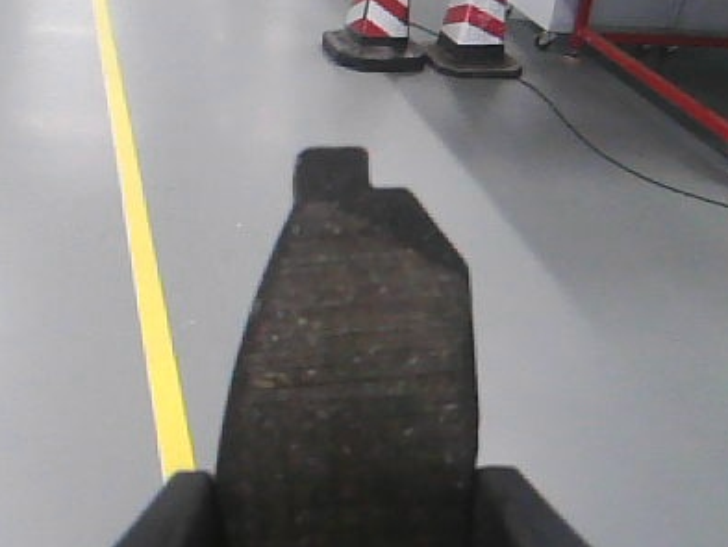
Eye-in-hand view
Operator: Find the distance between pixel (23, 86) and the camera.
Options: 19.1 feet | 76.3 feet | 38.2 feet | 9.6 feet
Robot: 9.6 feet
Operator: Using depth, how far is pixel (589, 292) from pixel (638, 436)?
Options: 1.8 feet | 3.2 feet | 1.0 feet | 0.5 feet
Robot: 1.8 feet
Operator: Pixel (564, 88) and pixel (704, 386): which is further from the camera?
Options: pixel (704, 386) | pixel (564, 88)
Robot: pixel (564, 88)
